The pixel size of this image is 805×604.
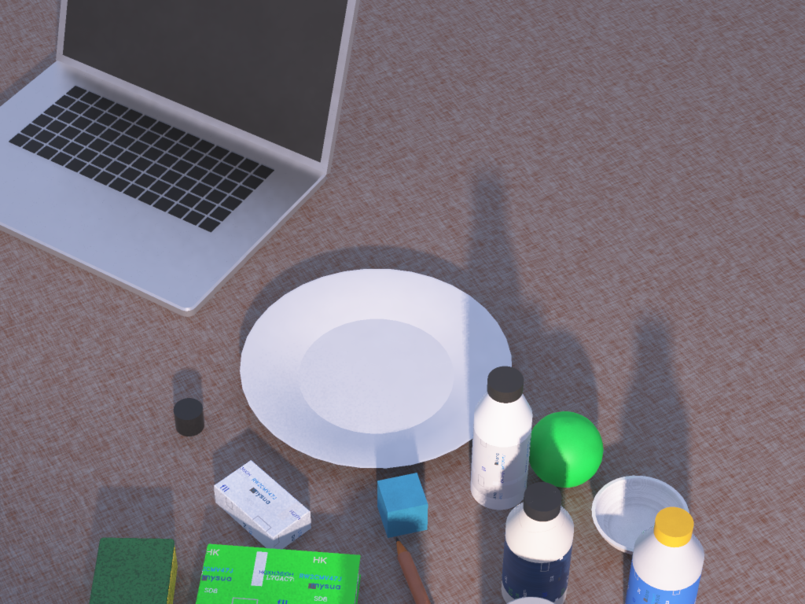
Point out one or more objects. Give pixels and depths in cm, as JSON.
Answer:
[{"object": "box", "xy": [262, 506], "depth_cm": 155.7}]

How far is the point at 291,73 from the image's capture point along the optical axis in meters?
1.860

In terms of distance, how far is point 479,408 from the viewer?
1527mm

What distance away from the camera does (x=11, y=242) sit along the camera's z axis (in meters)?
1.824

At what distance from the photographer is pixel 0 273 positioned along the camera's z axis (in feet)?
5.882

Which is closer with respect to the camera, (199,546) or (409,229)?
(199,546)

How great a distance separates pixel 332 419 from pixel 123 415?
191mm

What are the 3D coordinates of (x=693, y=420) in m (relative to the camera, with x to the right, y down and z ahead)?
(0.266, 0.108, 1.662)

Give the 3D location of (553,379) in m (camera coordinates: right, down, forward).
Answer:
(0.141, 0.072, 1.697)

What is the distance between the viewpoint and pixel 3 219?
72.04 inches

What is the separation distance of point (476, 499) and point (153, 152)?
557mm

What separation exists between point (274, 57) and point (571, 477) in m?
0.570

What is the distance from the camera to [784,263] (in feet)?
5.932

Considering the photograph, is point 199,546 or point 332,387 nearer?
point 199,546

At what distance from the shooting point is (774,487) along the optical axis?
1.607 metres

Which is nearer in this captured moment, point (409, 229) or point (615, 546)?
point (615, 546)

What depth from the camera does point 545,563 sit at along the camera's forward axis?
1.457 meters

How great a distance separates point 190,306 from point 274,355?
10.6cm
